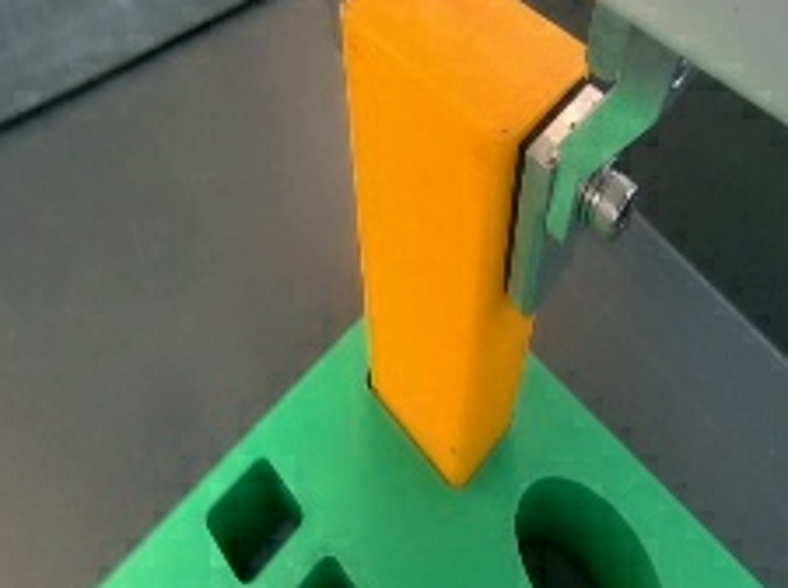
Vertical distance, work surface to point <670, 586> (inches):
2.0
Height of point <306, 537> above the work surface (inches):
2.0
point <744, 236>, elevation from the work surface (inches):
1.1
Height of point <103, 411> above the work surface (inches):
0.0
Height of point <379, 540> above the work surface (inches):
2.0
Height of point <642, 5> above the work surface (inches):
7.8
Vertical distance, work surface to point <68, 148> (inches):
0.0
